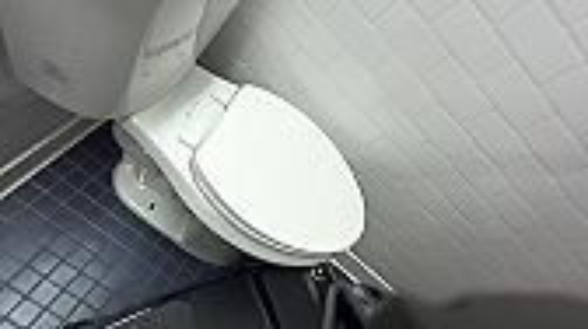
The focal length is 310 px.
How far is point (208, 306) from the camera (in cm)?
72.9
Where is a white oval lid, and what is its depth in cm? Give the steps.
Pixel: (271, 166)
Edge pixels: (221, 120), (348, 246)
Span in pixels = √((348 - 221)² + (246 - 120)²) = 179 px
Physical span ≈ 40.4 cm
Depth = focal length · physical span / span in pixels = 310 · 40.4 / 179 = 70.0 cm
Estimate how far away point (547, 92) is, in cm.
60.6
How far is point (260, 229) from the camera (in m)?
0.619
